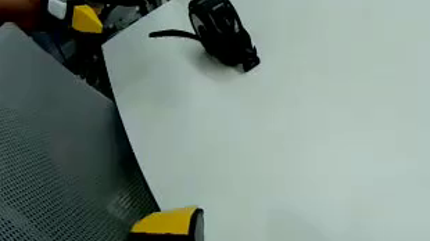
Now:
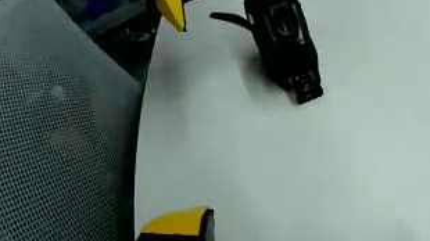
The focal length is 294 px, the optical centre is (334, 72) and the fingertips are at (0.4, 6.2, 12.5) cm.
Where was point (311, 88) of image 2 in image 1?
[253, 58]
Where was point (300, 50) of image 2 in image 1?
[238, 36]
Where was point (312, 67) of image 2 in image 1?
[248, 46]
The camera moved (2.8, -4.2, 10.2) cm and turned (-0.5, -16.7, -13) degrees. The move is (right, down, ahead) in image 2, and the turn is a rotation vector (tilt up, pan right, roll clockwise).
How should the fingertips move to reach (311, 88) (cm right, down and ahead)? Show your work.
Same point in image 1: (253, 58)
Lens distortion: small
With the camera's turn undone = (253, 58) rotated by (0.5, 16.7, 13) degrees = (345, 48)
Parallax in y = 48 − 88 = -40 px
Pixels from centre = 48 − 72 = -24 px
Depth = (focal length × move down − pixels from centre × move ahead) / parallax = (294 × (-4.2) − (-24) × 10.2) / (-40) = (-1234.8 − (-244.8)) / (-40) = -990 / (-40) = 24.8 cm
Right of the camera = (x − centre x) × depth / focal length = (311 − 334) × 24.8 / 294 = -1.9 cm
Down from the camera = (y − centre y) × depth / focal length = (88 − 72) × 24.8 / 294 = 1.3 cm
Offset = (right, down, depth) − fingertips = (-1.9, 1.3, 24.8) − (0.4, 6.2, 12.5) = (-2.3, -4.9, 12.3) cm
Between the fingers? no
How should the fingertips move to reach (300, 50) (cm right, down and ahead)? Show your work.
Same point in image 1: (238, 36)
Lens distortion: too large to triangulate
Depth ≈ 24.7 cm
Right of the camera = (x − centre x) × depth / focal length = (300 − 334) × 24.7 / 294 = -2.9 cm
Down from the camera = (y − centre y) × depth / focal length = (50 − 72) × 24.7 / 294 = -1.8 cm
Offset = (right, down, depth) − fingertips = (-2.9, -1.8, 24.7) − (0.4, 6.2, 12.5) = (-3.3, -8.0, 12.2) cm
Between the fingers? no
